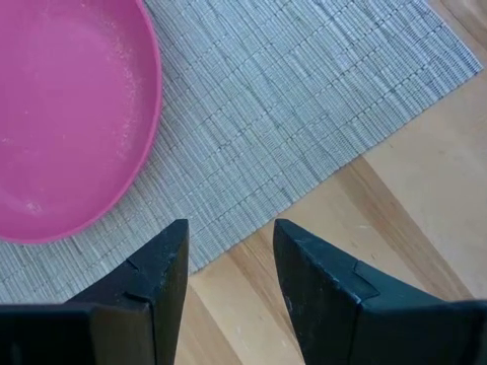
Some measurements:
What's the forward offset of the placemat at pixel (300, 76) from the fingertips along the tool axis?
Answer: approximately 10.7cm
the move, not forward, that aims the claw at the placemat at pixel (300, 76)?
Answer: right 4.4cm; up 4.5cm
